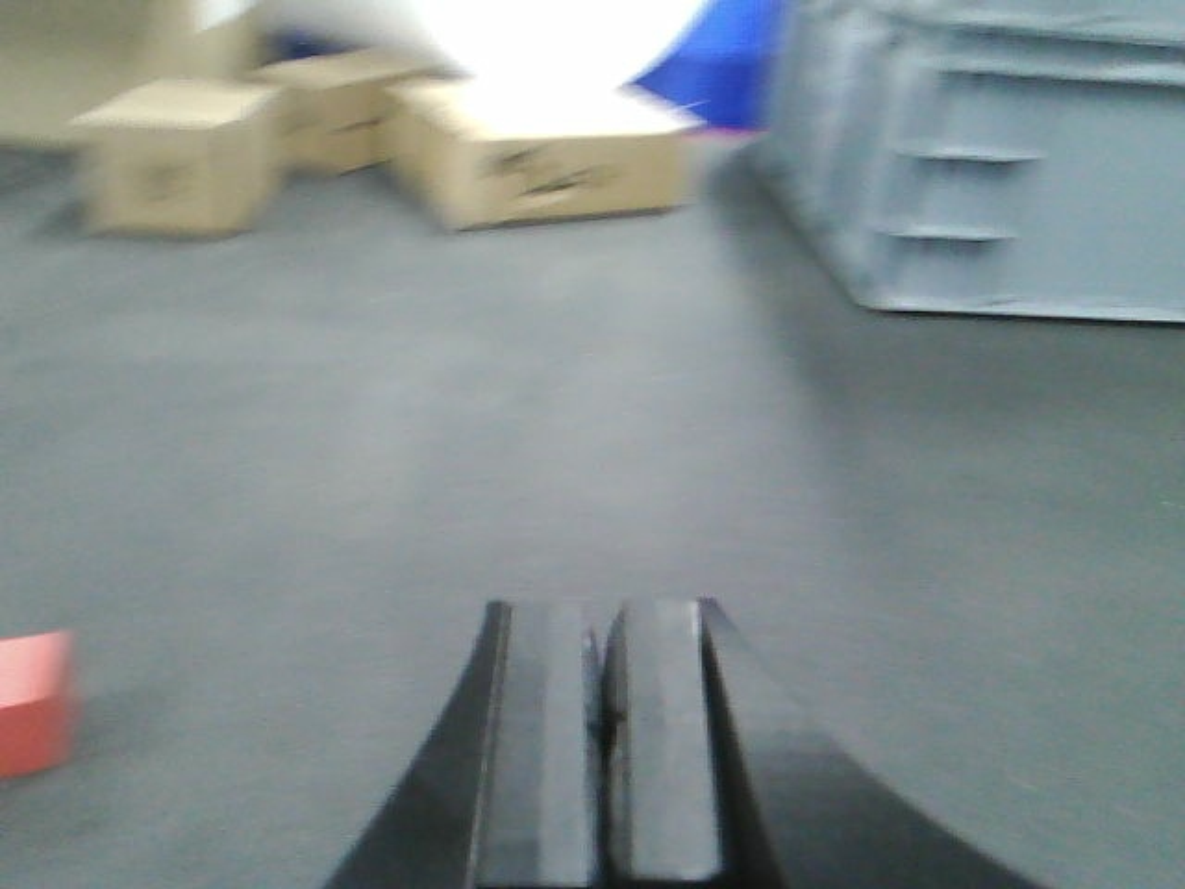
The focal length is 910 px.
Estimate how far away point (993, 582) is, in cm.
45.5
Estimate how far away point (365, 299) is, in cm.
71.1
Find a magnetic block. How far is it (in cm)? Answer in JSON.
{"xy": [32, 699], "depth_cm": 31.5}
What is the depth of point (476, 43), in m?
1.021
